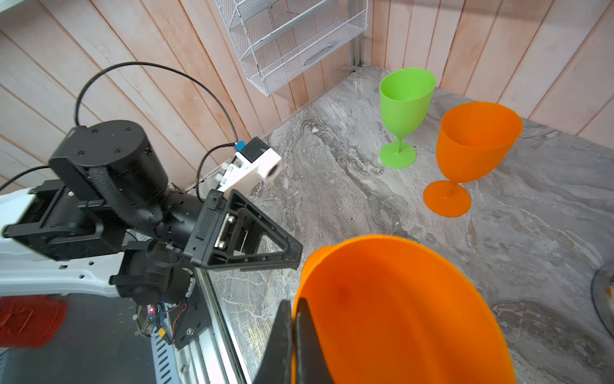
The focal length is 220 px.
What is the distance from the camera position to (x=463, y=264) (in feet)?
1.113

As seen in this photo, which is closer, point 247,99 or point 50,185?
point 50,185

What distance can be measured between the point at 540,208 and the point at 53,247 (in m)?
0.659

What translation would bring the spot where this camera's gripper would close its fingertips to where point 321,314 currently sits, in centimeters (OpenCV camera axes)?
(1.9, 2.2, 3.7)

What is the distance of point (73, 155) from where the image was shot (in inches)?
6.56

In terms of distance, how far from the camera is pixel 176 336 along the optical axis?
39.5 centimetres

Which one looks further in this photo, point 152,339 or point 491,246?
point 152,339

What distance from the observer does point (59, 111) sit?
43.5 centimetres

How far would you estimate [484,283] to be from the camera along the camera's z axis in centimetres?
32.0

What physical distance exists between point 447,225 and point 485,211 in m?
0.068

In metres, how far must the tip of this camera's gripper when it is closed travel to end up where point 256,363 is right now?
0.333

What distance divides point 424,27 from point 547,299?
57.3 centimetres

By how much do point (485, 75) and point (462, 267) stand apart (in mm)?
424

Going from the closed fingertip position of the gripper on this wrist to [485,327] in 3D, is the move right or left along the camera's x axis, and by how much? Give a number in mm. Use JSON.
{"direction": "right", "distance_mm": 79}

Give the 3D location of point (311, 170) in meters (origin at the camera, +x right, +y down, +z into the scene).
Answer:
(0.047, -0.041, 0.531)

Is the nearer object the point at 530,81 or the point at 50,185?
the point at 50,185

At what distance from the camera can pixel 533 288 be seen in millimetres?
302

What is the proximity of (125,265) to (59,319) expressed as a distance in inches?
13.84

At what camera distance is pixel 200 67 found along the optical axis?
1.730 feet

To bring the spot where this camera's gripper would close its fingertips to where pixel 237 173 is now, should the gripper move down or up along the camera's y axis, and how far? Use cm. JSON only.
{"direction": "up", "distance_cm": 6.6}

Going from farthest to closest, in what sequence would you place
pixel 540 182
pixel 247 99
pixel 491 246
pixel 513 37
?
1. pixel 247 99
2. pixel 513 37
3. pixel 540 182
4. pixel 491 246

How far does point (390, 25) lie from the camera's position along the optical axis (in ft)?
1.984

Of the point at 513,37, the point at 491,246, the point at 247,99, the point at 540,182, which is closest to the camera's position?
the point at 491,246

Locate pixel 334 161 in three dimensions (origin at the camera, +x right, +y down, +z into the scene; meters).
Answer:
(0.103, -0.061, 0.525)

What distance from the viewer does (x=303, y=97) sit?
74.3cm

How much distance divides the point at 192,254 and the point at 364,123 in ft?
1.710

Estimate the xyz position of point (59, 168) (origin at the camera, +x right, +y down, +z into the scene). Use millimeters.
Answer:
(-185, -15, 170)
